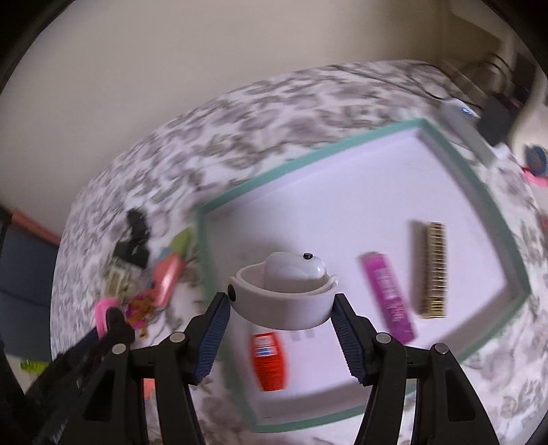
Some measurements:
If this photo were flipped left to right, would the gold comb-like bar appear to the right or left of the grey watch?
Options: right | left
left
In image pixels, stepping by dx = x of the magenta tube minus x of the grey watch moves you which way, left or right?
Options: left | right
right
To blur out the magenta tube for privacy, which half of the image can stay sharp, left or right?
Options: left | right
left
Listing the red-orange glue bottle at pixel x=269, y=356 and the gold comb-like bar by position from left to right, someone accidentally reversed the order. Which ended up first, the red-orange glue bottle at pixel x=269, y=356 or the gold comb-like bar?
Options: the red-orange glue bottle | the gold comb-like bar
the gold comb-like bar
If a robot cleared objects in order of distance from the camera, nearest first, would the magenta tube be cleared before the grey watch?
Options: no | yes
no
